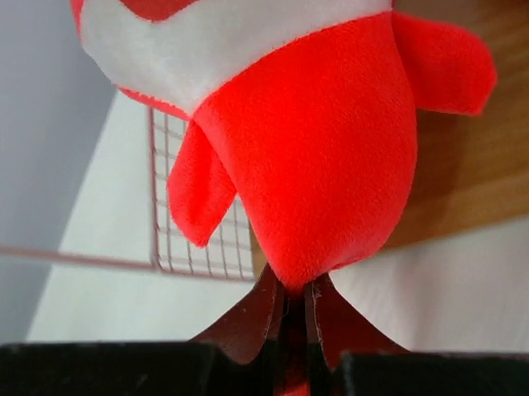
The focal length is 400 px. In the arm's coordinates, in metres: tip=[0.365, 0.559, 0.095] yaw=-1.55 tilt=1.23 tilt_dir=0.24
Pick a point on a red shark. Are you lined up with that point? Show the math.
Red shark: at (308, 136)
Going straight down, the gripper lands at: (371, 285)
Gap right in the image ≈ 0.030 m, after correcting for the viewing angle (in raw pixels, the point is left of the landing spot)
Gap up in the image ≈ 0.026 m
Image right, in the arm's axes = (cos(yaw), sin(yaw)) = (cos(-1.55), sin(-1.55)) = (0.021, -1.000)
Image up, in the arm's axes = (-sin(yaw), cos(yaw)) = (1.000, 0.021)
Move = gap right * image right + gap up * image up = 0.030 * (0.021, -1.000) + 0.026 * (1.000, 0.021) = (0.027, -0.029) m
New position = tip + move = (0.365, 0.559) + (0.027, -0.029) = (0.392, 0.530) m
Distance to move = sqrt(0.027^2 + (-0.029)^2) = 0.040 m
Lined up (within 0.02 m)? 0.040 >= 0.02, so no
